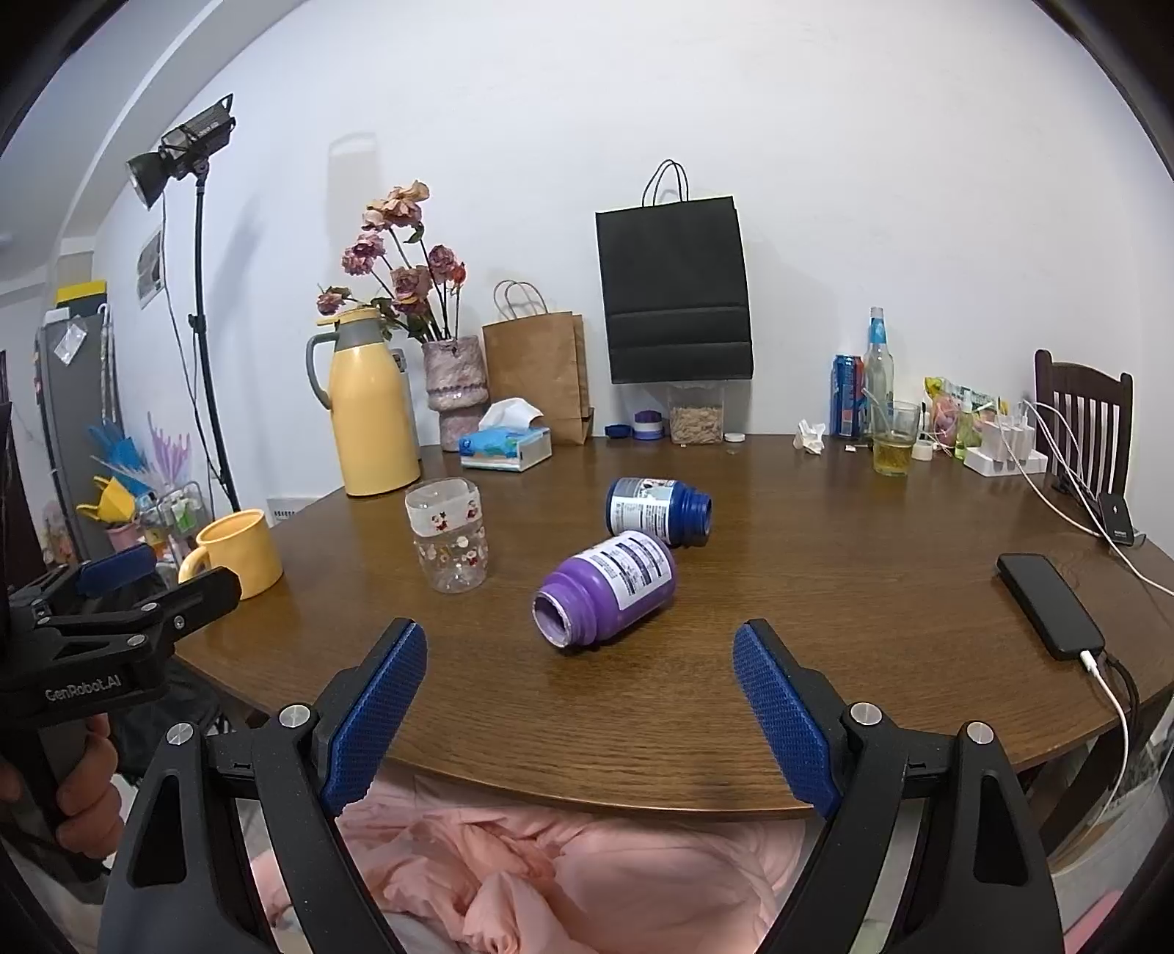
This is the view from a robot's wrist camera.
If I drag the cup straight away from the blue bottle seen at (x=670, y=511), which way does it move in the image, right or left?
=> left
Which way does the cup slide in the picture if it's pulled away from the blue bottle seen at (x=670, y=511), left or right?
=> left
